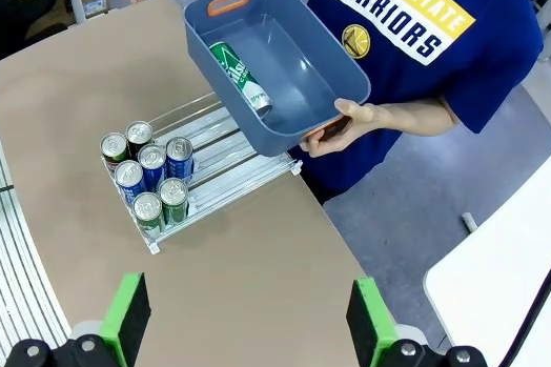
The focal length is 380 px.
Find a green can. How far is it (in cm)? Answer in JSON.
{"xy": [174, 191], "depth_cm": 65.7}
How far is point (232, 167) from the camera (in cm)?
84.2
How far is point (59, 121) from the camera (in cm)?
83.6
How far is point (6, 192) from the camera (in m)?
0.872
